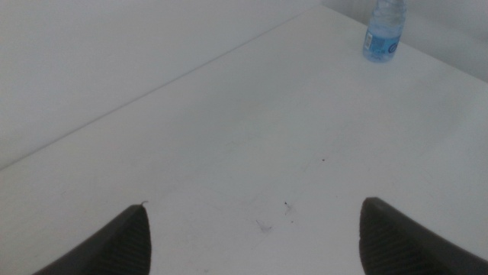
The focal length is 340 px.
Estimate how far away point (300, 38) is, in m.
0.771
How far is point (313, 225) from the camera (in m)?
0.481
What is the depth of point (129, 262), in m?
0.098
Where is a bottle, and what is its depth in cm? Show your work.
Position in the image: (383, 34)
Opposite edges: (368, 25), (401, 34)
Apparent span = sqrt((401 - 368)^2 + (34 - 25)^2) = 34 px
Actual span ≈ 6.2 cm
Distance from the camera = focal length * actual span / apparent span = 340 * 6.2 / 34 = 62.0 cm
